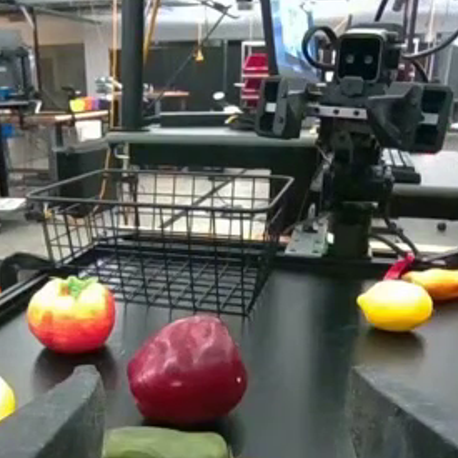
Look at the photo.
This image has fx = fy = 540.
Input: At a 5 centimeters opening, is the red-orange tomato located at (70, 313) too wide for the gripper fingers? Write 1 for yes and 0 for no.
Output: 1
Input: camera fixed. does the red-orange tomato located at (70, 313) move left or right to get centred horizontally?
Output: right
